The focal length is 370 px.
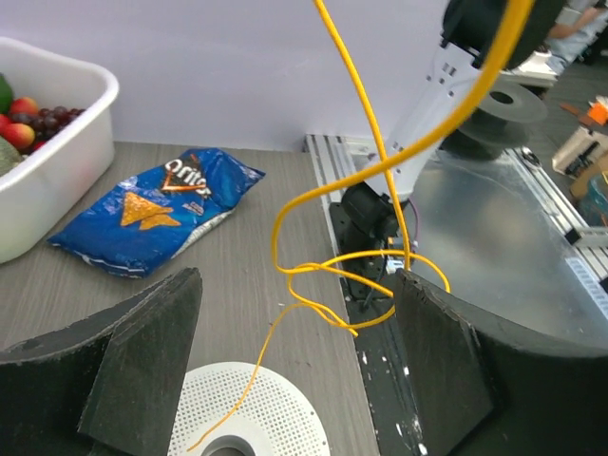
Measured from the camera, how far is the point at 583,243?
75.0 centimetres

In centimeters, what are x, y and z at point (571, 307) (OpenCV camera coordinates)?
(46.2, 13.4, 63.9)

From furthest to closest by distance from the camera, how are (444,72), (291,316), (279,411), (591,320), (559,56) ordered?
(559,56)
(591,320)
(291,316)
(444,72)
(279,411)

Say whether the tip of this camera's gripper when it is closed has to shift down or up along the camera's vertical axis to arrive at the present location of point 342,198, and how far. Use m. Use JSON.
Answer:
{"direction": "up", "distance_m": 0.065}

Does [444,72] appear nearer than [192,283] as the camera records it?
No

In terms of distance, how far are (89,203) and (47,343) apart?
593 mm

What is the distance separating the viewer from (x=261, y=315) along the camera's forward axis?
1.712ft

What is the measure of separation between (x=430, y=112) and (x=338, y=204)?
0.279m

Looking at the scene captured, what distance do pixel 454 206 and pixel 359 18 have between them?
399 mm

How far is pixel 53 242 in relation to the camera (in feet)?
1.686

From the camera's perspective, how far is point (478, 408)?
0.251 feet

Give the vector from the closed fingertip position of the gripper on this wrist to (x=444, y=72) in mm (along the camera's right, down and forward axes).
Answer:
(159, -194, 264)

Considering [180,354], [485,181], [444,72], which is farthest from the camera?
[485,181]

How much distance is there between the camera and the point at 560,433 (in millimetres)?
58

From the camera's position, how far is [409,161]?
18.30 inches

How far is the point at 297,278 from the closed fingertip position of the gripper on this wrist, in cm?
42.7

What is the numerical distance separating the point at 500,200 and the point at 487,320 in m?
0.804

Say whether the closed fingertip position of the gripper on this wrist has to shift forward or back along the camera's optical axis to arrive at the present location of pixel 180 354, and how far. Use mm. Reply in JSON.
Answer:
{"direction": "back", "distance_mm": 29}

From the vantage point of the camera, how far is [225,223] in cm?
61.7

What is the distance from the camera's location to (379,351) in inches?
20.45

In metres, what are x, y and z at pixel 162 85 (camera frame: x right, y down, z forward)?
(-0.262, -0.268, 0.684)

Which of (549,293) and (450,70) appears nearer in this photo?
(450,70)

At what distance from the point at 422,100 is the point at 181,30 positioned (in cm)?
42.9

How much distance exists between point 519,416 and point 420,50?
0.763 metres

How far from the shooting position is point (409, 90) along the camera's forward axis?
76.7cm

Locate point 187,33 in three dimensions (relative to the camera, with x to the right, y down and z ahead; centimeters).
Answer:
(-19.8, -33.1, 62.4)

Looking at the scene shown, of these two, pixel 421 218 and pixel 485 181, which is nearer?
pixel 421 218
